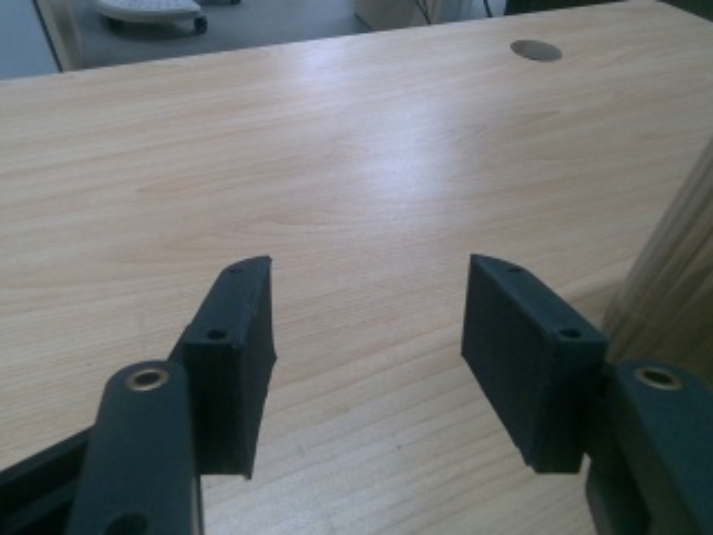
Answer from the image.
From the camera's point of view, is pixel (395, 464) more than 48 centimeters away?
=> no
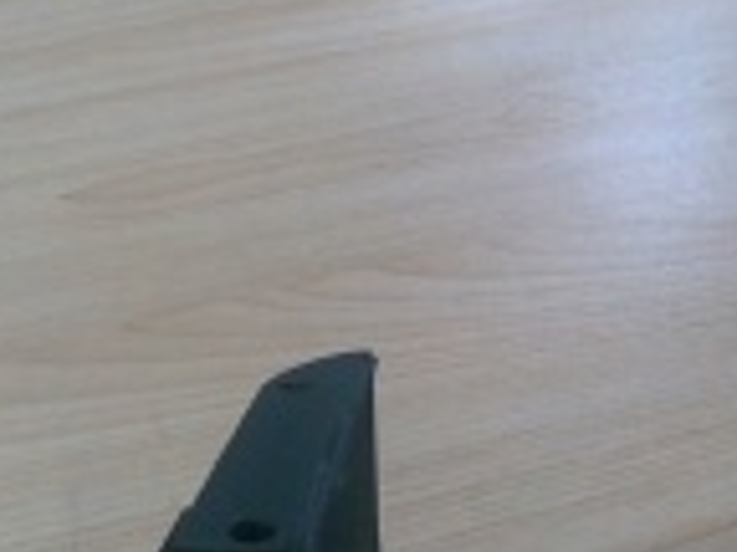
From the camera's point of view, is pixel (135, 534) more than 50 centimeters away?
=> no
